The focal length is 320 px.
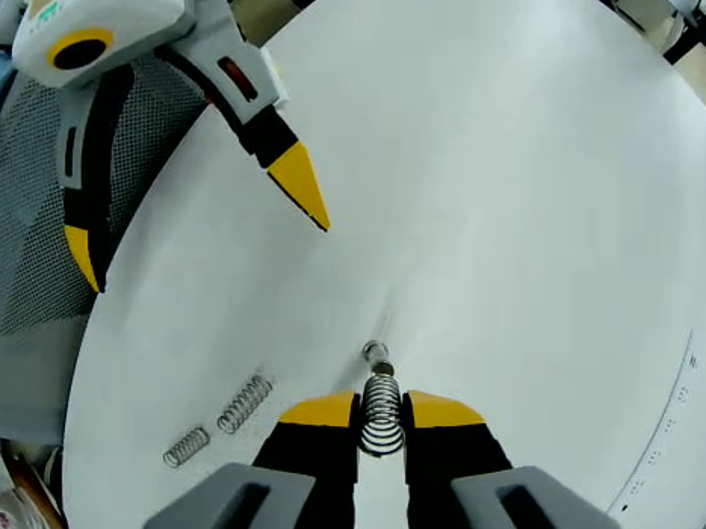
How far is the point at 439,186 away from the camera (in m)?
0.225

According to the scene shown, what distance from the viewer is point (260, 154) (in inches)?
5.37

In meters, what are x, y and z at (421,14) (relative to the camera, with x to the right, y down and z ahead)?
(0.063, -0.254, 0.245)

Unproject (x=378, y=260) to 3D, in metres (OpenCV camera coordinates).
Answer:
(0.018, -0.003, 0.220)

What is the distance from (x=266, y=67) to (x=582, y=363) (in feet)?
0.998

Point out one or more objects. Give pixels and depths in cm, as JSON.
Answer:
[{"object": "spring", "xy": [381, 419], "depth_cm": 10.1}]

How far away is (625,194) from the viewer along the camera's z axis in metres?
0.226

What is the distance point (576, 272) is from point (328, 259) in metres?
0.201

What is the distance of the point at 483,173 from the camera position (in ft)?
0.743

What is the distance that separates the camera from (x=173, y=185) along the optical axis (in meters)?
0.225

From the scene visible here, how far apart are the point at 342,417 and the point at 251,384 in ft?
0.471

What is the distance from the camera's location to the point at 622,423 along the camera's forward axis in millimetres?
201

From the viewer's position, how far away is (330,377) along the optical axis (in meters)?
0.211

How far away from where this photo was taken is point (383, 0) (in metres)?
0.247

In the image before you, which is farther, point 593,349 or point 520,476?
point 593,349

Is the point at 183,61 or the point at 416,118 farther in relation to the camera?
the point at 416,118

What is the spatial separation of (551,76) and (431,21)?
0.448 ft
